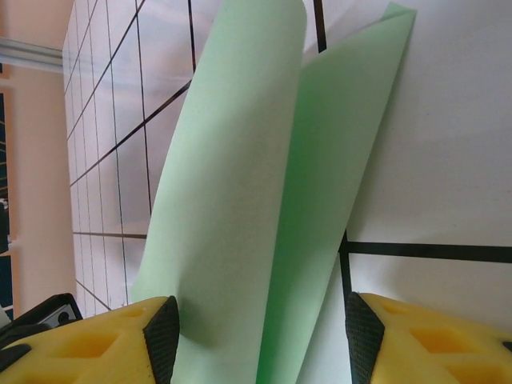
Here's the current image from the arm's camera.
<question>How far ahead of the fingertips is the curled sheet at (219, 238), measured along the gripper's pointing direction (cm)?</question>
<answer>0.9 centimeters</answer>
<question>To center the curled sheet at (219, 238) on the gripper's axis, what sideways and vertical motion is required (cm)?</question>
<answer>left: 1.3 centimeters, up: 2.0 centimeters</answer>
